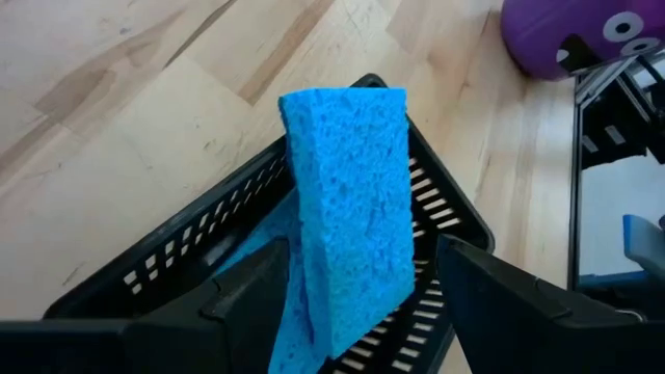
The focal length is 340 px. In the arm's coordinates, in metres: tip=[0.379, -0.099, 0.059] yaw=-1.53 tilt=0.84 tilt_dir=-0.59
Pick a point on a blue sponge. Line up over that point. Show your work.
Blue sponge: at (348, 208)
Spot straight below the gripper: (344, 252)
Error right in the picture ≈ 0.000 m
Error up in the picture ≈ 0.016 m
Picture right, in the arm's axes = (cos(yaw), sin(yaw)) = (cos(-1.53), sin(-1.53)) = (0.041, -0.999)
Picture up, in the arm's axes = (-sin(yaw), cos(yaw)) = (0.999, 0.041)
Move = error right × picture right + error up × picture up = 0.000 × (0.041, -0.999) + 0.016 × (0.999, 0.041) = (0.016, 0.001) m
New position = tip + move = (0.379, -0.099) + (0.016, 0.001) = (0.395, -0.098) m
Distance to move = √(0.016² + 0.001²) = 0.016 m
Lined up to begin with (within 0.02 m)? 0.016 < 0.02, so yes
